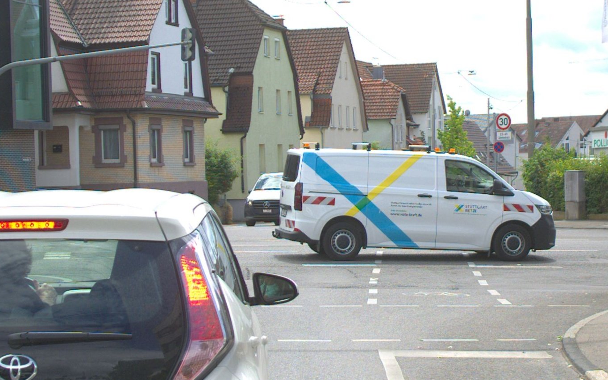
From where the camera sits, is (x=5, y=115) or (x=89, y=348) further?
(x=5, y=115)

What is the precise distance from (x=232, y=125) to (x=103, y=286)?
231ft

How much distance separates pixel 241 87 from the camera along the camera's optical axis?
248ft

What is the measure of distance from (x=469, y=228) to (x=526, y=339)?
1239cm

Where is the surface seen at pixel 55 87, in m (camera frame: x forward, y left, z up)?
(54.32, 8.83, 3.61)

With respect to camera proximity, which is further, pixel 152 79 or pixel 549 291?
pixel 152 79

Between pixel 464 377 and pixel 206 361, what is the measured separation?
23.3 ft

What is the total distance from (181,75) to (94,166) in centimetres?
571

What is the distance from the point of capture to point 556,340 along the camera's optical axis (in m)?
14.8

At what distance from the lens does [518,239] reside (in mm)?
27235

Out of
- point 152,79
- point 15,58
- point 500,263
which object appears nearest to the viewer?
point 500,263

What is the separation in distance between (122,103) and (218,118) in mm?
8255

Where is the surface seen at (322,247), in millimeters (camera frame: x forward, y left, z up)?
(26657, -335, -1001)

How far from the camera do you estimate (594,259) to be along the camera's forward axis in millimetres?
28102

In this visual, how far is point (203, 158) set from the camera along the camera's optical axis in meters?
68.0

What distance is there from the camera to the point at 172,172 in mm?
64156

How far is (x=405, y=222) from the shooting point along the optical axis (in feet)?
88.3

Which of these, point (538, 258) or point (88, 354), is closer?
point (88, 354)

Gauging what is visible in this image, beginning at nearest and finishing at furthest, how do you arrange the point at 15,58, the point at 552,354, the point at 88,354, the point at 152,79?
the point at 88,354 < the point at 552,354 < the point at 15,58 < the point at 152,79

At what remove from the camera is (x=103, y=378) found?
4.91 metres

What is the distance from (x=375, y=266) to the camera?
25879 millimetres

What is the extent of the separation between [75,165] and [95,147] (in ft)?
5.31

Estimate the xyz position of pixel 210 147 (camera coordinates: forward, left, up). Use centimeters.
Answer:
(6840, 420, 190)
